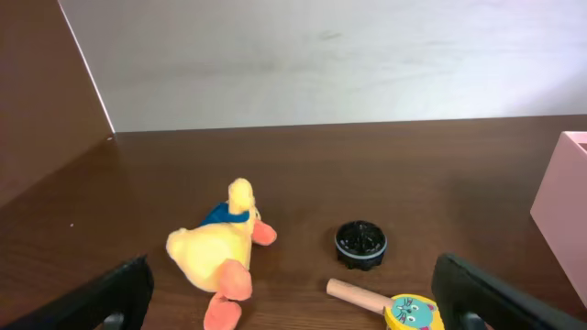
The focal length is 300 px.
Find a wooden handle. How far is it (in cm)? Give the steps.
Pixel: (370, 301)
Edges: (328, 286), (389, 307)
Apparent size = √((389 − 328)² + (307 − 286)²) = 65 px
True size ≈ 5.6 cm
Distance from the camera = focal length × true size / apparent size = 300 × 5.6 / 65 = 25.8 cm
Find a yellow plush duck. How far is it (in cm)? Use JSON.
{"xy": [208, 250], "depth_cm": 26.7}
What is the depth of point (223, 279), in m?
0.26
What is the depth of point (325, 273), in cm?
30.1
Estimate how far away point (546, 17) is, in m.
0.48
